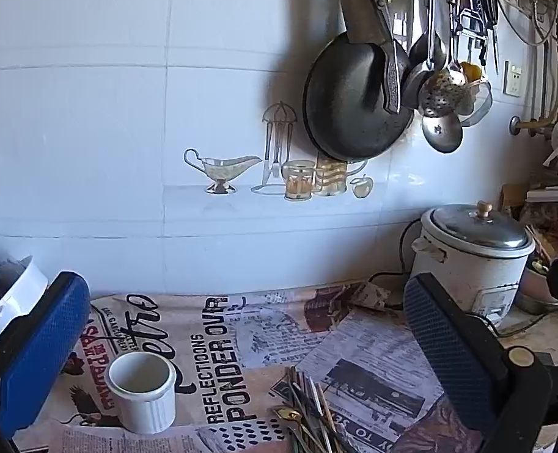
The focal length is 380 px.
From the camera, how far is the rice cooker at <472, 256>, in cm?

62.4 cm

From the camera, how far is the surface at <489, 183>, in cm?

88.6 cm

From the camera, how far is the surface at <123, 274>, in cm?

64.9 cm

